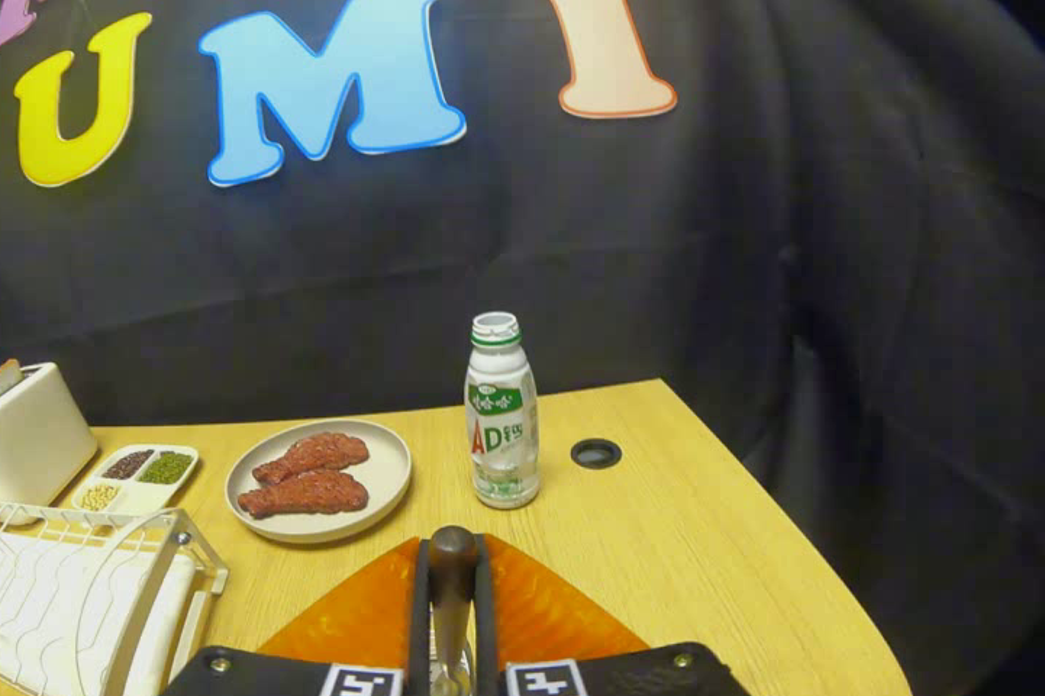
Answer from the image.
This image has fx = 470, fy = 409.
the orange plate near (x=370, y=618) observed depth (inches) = 3.5
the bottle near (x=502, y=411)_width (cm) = 5.9
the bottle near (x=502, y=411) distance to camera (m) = 0.382
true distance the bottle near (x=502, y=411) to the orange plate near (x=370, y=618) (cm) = 30.0
